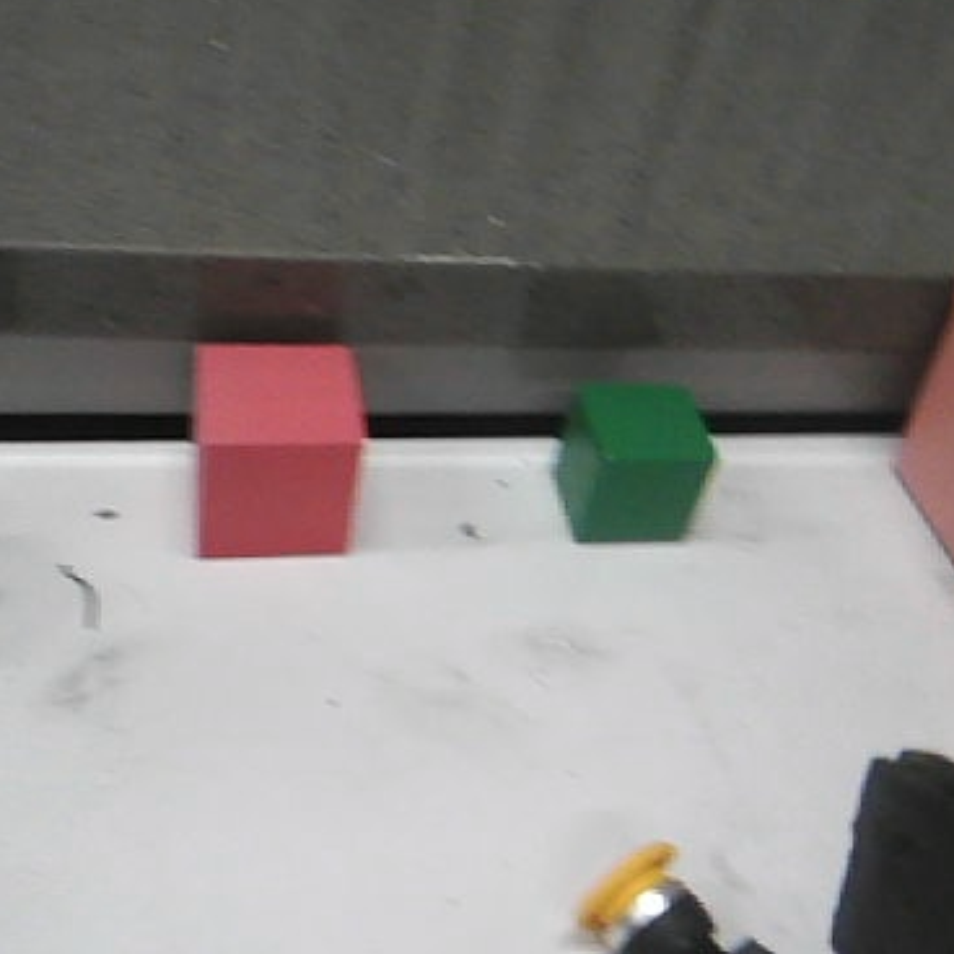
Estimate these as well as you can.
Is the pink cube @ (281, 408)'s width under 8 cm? yes
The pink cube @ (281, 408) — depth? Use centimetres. approximately 46.7 cm
